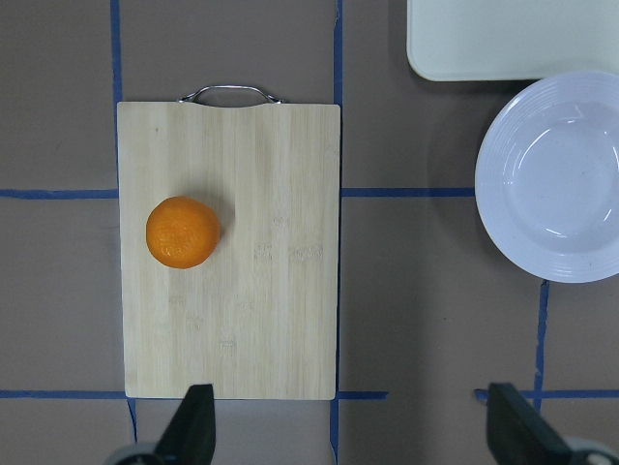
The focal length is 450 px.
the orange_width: 0.071 metres.
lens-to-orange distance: 0.431 metres.
